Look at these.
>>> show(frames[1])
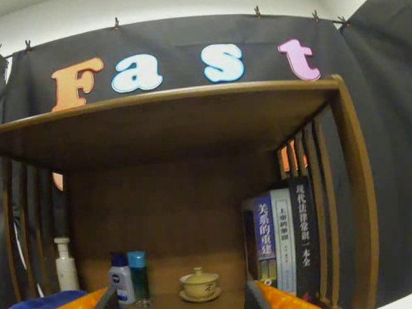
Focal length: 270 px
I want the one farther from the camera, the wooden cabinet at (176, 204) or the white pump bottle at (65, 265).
The wooden cabinet is farther.
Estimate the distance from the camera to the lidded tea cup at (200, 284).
It's 50.3 cm away.
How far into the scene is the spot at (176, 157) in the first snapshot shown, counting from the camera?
Somewhere near 63.4 cm.
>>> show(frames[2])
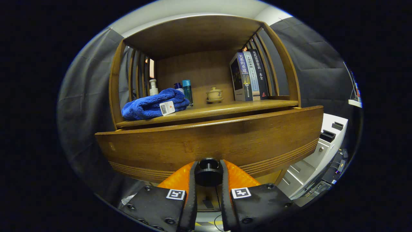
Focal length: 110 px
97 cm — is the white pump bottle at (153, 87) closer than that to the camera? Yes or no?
Yes
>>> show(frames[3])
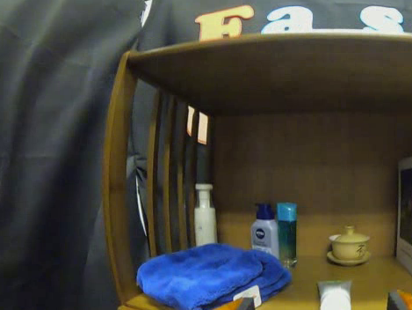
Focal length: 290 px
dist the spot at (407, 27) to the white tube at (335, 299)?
About 123.9 cm, straight-line.
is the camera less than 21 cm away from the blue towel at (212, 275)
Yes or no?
No
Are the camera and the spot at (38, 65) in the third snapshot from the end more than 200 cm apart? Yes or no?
No
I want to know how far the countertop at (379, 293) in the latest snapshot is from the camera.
Depth: 32.9 cm.
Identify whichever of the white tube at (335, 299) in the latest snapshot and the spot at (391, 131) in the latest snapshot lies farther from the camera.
That's the spot at (391, 131) in the latest snapshot.
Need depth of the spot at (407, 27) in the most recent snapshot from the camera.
Maybe 89.7 cm.
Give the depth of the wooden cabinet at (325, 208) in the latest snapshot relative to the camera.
About 60.9 cm from the camera.
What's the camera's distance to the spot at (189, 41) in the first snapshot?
The depth is 123.1 cm.
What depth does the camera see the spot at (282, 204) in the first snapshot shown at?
Its depth is about 45.9 cm.
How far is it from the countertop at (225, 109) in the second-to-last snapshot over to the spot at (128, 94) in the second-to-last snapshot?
~38.4 cm
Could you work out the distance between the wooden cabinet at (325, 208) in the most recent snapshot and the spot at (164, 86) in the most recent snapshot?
About 46.4 cm.
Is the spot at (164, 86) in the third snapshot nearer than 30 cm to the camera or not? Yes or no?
No
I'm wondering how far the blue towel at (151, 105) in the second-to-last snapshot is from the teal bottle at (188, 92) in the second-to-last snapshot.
Around 27.8 cm.
